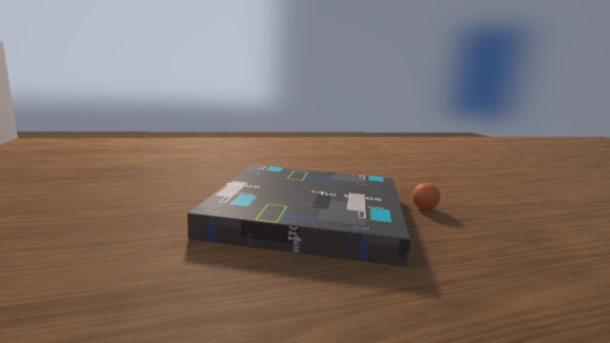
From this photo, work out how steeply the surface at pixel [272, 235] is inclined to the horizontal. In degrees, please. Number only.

90

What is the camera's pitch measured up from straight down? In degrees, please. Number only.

75

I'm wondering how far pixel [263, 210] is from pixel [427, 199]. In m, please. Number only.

0.22

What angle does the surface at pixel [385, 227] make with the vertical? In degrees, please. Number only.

90

